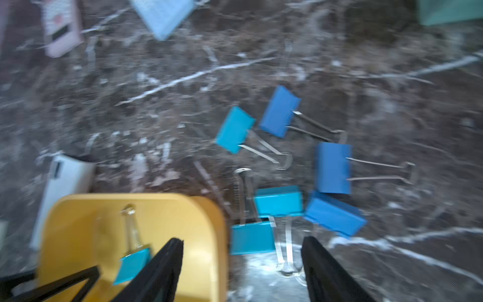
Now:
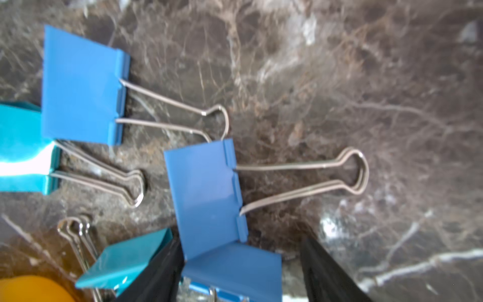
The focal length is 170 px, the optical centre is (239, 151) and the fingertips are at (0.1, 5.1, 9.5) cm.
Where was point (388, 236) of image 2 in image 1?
[424, 211]
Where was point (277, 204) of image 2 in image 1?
[365, 181]
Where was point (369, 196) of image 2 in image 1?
[415, 188]
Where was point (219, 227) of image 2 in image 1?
[337, 183]
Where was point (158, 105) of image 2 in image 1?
[307, 123]
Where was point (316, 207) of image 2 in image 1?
[384, 189]
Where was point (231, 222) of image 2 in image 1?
[342, 183]
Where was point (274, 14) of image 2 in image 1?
[373, 97]
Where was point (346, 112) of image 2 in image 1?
[405, 145]
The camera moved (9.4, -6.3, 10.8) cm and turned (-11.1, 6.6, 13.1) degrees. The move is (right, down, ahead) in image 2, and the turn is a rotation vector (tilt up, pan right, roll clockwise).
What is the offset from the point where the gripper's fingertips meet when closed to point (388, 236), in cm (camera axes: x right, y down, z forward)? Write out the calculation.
Match in image 1: (424, 211)
Lens distortion: small
Corrected for the turn = (424, 211) rotated by (11.1, -6.6, -13.1) degrees = (386, 137)
Shift in y = 137 − 236 = -99 px
Pixels from centre = 137 − 151 = -14 px
Depth = (focal length × move down − pixels from centre × move ahead) / shift = (170 × (-6.3) − (-14) × 10.8) / (-99) = (-1071 − (-151.2)) / (-99) = -919.8 / (-99) = 9.3 cm
Right of the camera ≈ 8.2 cm
Down from the camera ≈ 4.4 cm
Offset = (right, down, depth) − fingertips = (8.2, 4.4, 9.3) − (0.1, 5.1, 9.5) = (8.1, -0.7, -0.2) cm
Would the fingertips close on that exact spot? no
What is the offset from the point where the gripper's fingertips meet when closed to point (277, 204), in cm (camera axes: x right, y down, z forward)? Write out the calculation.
Match in image 1: (365, 181)
Lens distortion: small
Corrected for the turn = (365, 181) rotated by (11.1, -6.6, -13.1) degrees = (337, 122)
Shift in y = 122 − 204 = -82 px
Pixels from centre = 122 − 151 = -29 px
Depth = (focal length × move down − pixels from centre × move ahead) / shift = (170 × (-6.3) − (-29) × 10.8) / (-82) = (-1071 − (-313.2)) / (-82) = -757.8 / (-82) = 9.2 cm
Right of the camera ≈ 2.1 cm
Down from the camera ≈ 2.7 cm
Offset = (right, down, depth) − fingertips = (2.1, 2.7, 9.2) − (0.1, 5.1, 9.5) = (2.0, -2.4, -0.3) cm
Would the fingertips close on that exact spot? no
